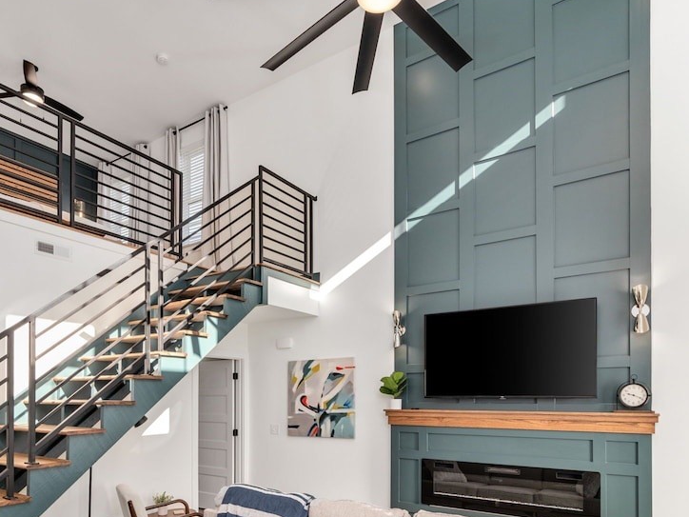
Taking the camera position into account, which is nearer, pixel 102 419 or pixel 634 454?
pixel 102 419

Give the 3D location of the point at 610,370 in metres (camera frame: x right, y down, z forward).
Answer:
(2.03, 0.86, 4.89)

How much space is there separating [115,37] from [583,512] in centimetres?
618

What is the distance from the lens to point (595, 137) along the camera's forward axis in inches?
204

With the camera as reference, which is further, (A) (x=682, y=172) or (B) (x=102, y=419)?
(A) (x=682, y=172)

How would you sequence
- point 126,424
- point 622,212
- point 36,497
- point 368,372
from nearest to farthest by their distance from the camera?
1. point 36,497
2. point 126,424
3. point 622,212
4. point 368,372

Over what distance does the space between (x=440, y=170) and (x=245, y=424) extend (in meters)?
3.63

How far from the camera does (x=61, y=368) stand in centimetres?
409

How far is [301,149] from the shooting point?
7.09 metres

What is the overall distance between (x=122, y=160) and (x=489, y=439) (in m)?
6.84

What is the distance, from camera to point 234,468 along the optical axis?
703 cm

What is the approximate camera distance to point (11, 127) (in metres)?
8.09

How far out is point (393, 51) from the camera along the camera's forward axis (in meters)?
6.46

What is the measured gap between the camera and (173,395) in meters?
6.37

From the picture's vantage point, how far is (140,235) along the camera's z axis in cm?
839

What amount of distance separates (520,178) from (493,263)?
0.78m

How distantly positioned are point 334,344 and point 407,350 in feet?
2.93

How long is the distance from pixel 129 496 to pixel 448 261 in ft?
11.4

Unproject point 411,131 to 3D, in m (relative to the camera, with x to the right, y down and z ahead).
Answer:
(0.67, -1.28, 6.22)

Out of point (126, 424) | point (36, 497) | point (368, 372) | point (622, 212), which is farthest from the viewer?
point (368, 372)

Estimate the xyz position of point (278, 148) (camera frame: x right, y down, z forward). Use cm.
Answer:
(-80, -133, 730)

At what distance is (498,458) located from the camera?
5.22 meters

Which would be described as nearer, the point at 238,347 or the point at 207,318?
the point at 207,318
